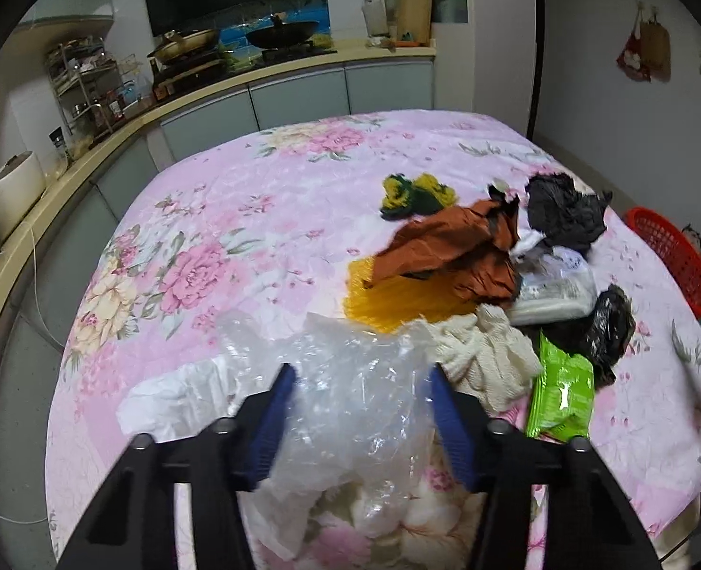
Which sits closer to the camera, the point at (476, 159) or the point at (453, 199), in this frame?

point at (453, 199)

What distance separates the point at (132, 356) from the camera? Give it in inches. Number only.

7.4

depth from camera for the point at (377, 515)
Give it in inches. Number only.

4.2

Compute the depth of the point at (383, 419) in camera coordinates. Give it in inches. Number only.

4.1

